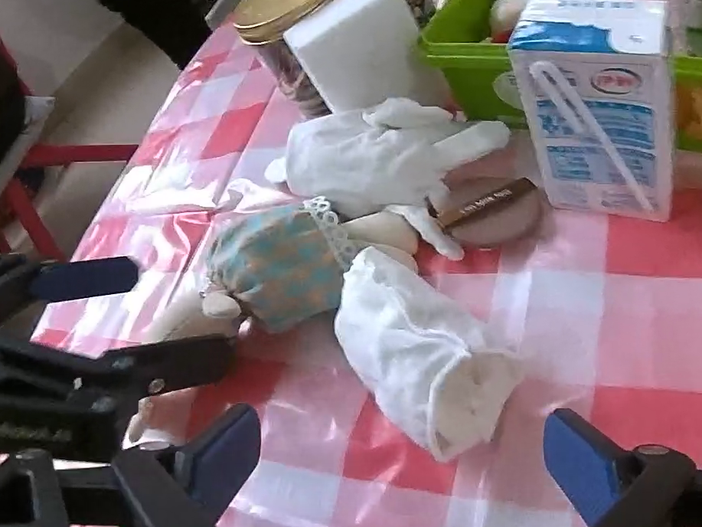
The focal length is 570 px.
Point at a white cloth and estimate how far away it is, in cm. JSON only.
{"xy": [435, 373], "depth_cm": 21.3}
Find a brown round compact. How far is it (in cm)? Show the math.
Pixel: (487, 211)
Opposite edges: (439, 212), (543, 212)
Apparent span = 543 - 439 = 104 px
True span ≈ 5.4 cm
Depth = focal length × true span / apparent span = 570 × 5.4 / 104 = 29.6 cm
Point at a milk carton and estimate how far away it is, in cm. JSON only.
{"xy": [593, 72], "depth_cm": 20.3}
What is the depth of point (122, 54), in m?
1.535
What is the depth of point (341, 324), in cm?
24.9
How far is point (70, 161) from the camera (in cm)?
108.3
